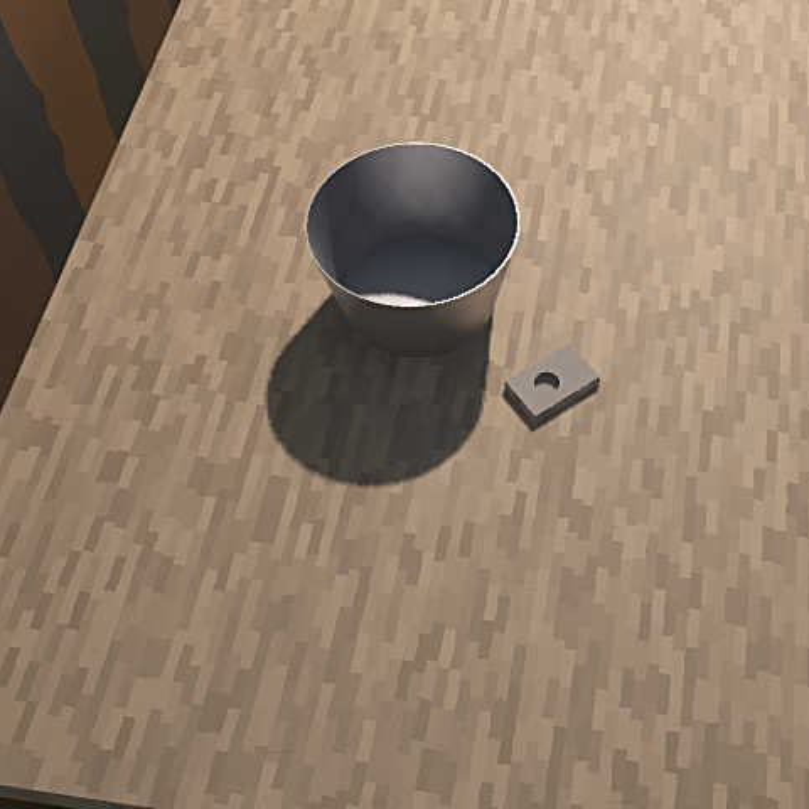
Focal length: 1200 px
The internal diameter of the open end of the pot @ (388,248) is 15.9 centimetres.
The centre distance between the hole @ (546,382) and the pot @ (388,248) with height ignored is 13.7 centimetres.
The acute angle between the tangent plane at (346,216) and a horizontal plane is 79 degrees.
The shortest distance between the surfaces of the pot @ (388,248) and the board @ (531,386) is 4.9 centimetres.
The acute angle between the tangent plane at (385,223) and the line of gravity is 12 degrees.
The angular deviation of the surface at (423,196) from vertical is 12 degrees.
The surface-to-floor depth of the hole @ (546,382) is 0.7 centimetres.
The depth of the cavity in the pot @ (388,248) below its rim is 8.8 centimetres.
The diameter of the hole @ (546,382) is 2.0 centimetres.
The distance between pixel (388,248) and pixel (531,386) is 18.3 centimetres.
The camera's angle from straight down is 32 degrees.
